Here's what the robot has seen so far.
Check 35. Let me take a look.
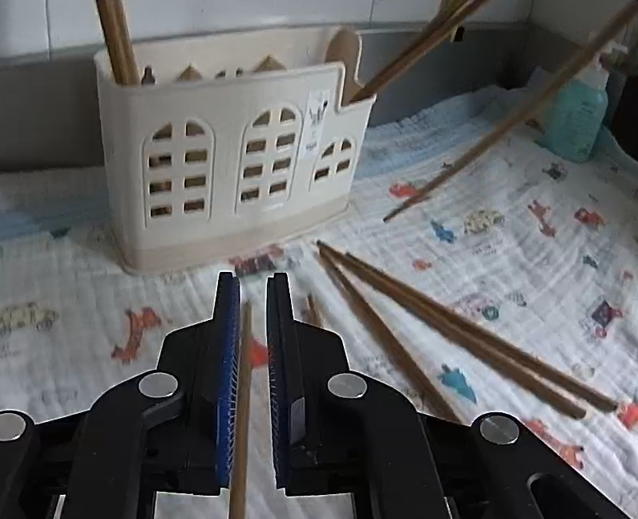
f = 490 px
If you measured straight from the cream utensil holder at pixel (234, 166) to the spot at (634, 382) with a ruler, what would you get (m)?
0.34 m.
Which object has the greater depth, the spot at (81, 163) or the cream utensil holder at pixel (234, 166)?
The spot at (81, 163).
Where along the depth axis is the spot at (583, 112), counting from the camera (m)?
0.52 m.
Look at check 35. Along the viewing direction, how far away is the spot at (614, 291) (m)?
0.38 m.
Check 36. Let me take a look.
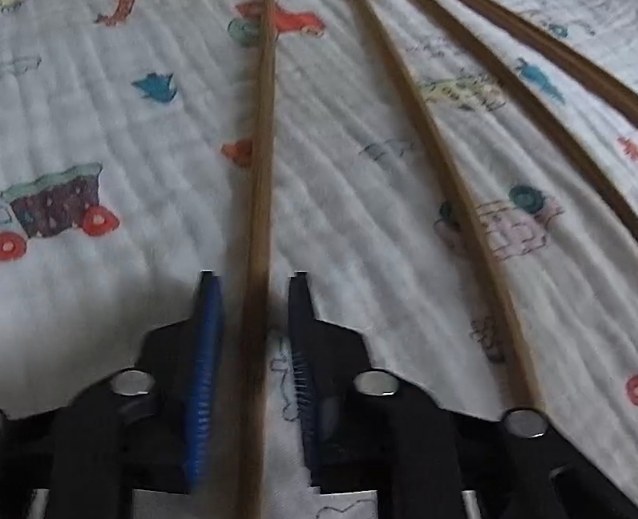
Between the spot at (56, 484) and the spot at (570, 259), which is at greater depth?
The spot at (570, 259).
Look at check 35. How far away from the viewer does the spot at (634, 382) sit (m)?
0.31 m.
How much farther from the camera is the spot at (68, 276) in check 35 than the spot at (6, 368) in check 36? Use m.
0.20 m.
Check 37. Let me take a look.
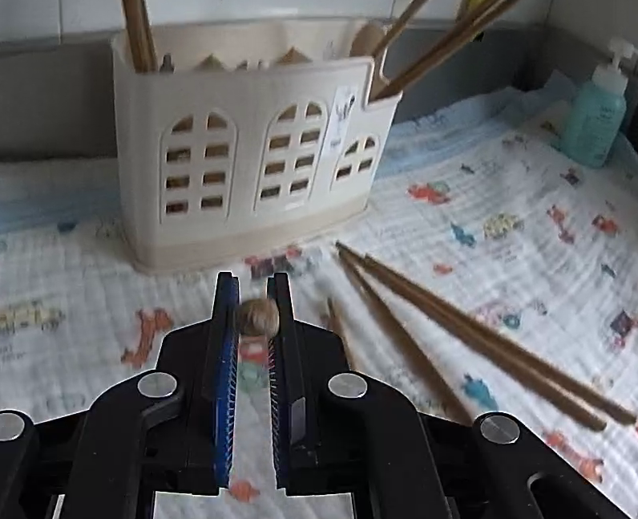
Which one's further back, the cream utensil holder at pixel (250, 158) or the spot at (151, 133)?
The cream utensil holder at pixel (250, 158).
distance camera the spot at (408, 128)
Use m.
0.53 m.
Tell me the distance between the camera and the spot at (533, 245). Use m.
0.41 m.
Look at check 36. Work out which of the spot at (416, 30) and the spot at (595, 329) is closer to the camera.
The spot at (595, 329).
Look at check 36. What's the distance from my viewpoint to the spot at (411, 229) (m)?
0.16 m.
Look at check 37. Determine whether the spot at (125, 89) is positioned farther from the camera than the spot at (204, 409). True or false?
True.
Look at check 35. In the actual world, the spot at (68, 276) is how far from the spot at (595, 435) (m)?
0.37 m.
